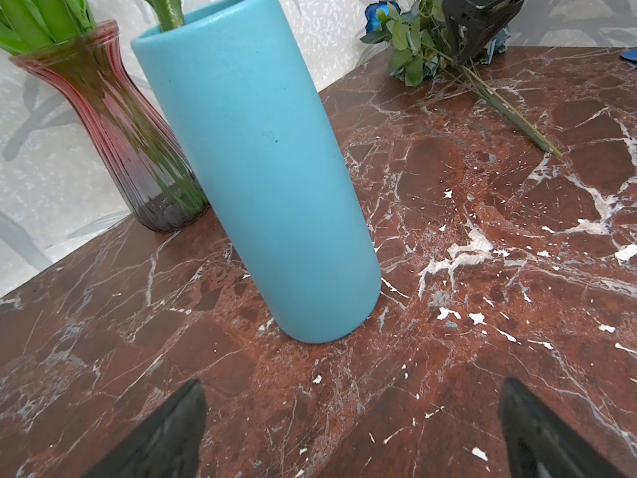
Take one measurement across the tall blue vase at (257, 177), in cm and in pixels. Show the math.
Real size ≈ 8.1 cm
Endpoints: (209, 200), (336, 141)
Size in pixels = √((336 - 209)² + (200 - 141)²) = 140 px
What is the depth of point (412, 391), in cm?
21.9
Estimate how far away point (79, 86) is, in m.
0.33
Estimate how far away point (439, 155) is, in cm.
40.7
